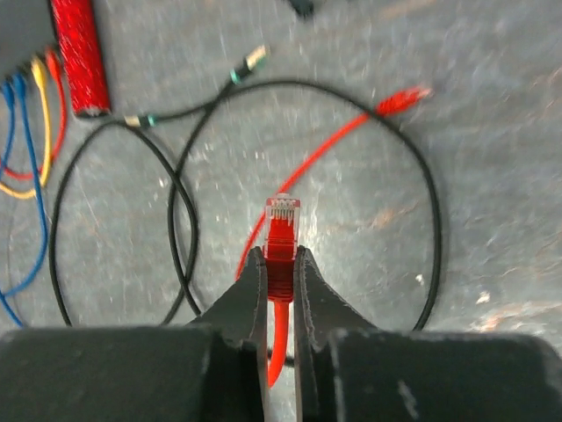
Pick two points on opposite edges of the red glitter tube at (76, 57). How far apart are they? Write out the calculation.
Physical span ≈ 4.1 cm
Edge pixels: (63, 60), (100, 53)
Span in pixels = sqrt((100 - 63)^2 + (60 - 53)^2) = 38 px
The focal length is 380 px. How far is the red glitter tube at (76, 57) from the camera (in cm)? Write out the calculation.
Depth = focal length * physical span / span in pixels = 380 * 4.1 / 38 = 41.0 cm
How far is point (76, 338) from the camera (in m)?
0.034
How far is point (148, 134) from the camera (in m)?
0.429
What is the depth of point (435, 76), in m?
0.297
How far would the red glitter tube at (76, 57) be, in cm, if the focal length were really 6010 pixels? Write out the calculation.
Depth = focal length * physical span / span in pixels = 6010 * 4.1 / 38 = 648.4 cm
